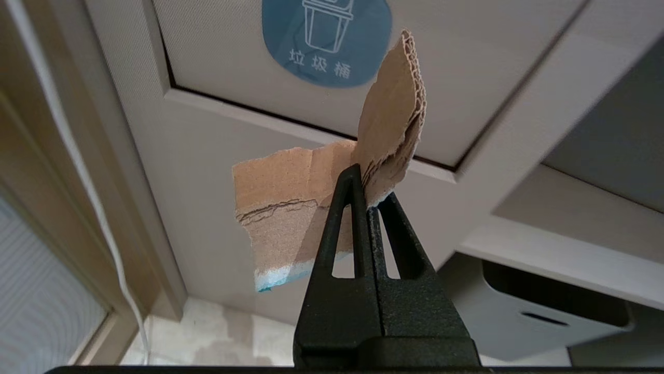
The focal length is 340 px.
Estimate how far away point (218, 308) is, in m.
0.75
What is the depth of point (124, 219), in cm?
47.4
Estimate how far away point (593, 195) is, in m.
0.50
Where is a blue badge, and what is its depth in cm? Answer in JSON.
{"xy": [326, 35], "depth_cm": 24.8}
